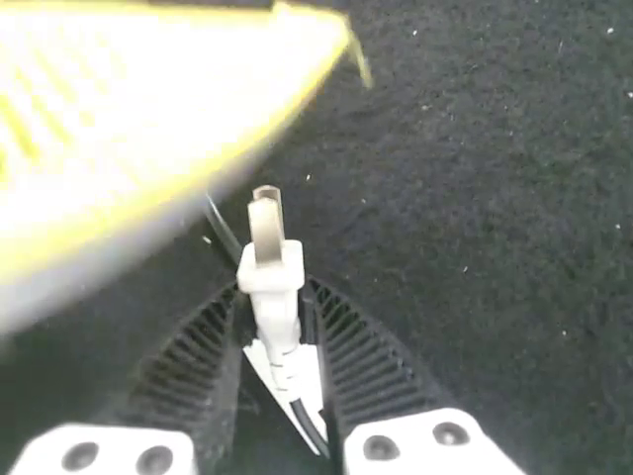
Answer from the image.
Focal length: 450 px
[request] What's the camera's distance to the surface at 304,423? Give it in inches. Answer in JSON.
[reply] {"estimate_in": 5.6}
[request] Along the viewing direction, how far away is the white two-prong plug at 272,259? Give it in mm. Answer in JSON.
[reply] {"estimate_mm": 108}
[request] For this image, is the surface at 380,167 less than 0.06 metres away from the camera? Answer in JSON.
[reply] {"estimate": false}
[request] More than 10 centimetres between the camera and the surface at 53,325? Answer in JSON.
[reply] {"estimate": true}
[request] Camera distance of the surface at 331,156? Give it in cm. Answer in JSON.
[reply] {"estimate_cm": 15.4}
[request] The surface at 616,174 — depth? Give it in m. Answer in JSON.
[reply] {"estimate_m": 0.152}
